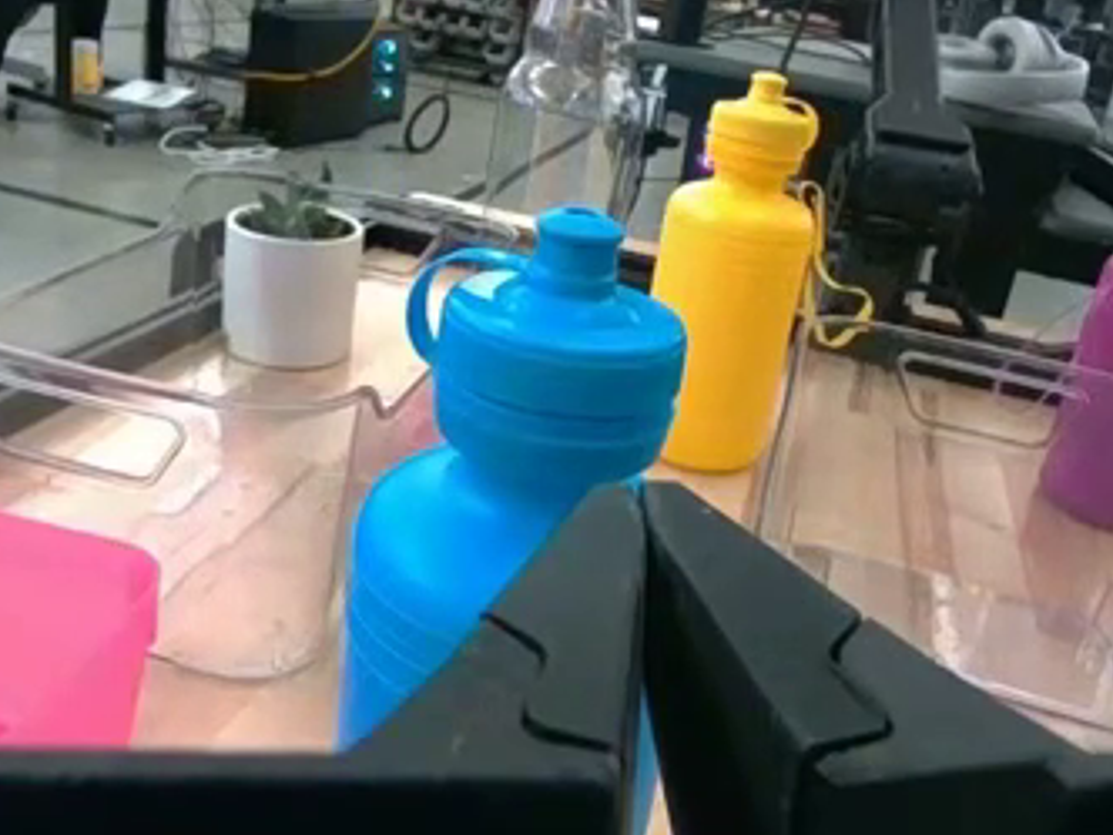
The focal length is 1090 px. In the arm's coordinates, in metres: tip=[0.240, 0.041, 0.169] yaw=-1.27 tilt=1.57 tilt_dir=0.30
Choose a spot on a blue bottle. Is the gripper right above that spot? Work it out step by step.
Blue bottle: at (507, 508)
Going straight down, the gripper lands: below the image
Error right in the image ≈ -0.011 m
Error up in the image ≈ 0.076 m
Image right, in the arm's axes = (cos(yaw), sin(yaw)) = (cos(-1.27), sin(-1.27)) = (0.296, -0.955)
Image up, in the arm's axes = (-sin(yaw), cos(yaw)) = (0.955, 0.296)
Move = error right · image right + error up · image up = -0.011 · (0.296, -0.955) + 0.076 · (0.955, 0.296) = (0.069, 0.033) m
New position = tip + move = (0.240, 0.041) + (0.069, 0.033) = (0.309, 0.074) m
Distance to move = √(0.069² + 0.033²) = 0.076 m
Lined up (within 0.02 m)? 0.076 ≥ 0.02, so no
